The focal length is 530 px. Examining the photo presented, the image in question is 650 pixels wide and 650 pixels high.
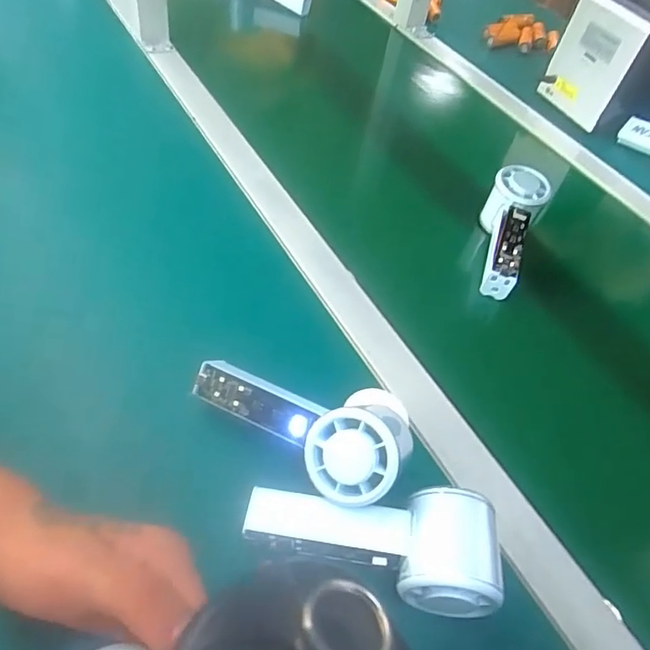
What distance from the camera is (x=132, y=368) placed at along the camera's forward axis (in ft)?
3.48

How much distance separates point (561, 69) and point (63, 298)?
93.7 cm

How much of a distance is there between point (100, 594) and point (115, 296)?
0.91 m

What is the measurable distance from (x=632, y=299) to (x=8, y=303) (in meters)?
1.17

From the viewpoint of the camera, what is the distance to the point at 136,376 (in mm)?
1059

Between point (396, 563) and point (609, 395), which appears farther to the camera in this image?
point (609, 395)

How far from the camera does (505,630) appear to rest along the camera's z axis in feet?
1.09

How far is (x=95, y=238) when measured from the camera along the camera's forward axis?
1.02 m

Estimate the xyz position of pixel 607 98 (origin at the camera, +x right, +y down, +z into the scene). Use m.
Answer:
(0.374, -0.300, 0.705)

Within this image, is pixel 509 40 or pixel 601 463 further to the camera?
pixel 509 40

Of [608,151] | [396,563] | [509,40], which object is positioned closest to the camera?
[396,563]

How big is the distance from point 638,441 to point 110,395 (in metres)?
0.90

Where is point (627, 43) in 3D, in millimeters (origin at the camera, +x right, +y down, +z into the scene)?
(375, -348, 661)

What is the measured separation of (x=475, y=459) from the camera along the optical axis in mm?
383

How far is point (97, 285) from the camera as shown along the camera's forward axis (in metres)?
1.04

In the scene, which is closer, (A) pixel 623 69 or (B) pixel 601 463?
(B) pixel 601 463

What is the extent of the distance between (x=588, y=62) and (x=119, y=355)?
3.074 ft

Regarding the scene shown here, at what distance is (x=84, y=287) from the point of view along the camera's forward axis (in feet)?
3.38

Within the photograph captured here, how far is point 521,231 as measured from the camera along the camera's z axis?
516 mm

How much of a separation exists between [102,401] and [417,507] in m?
0.88

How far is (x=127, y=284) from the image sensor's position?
1.05 meters

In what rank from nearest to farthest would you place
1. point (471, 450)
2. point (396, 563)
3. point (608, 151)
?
1. point (396, 563)
2. point (471, 450)
3. point (608, 151)

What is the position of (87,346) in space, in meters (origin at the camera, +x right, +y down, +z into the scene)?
(-0.467, 0.043, 1.039)
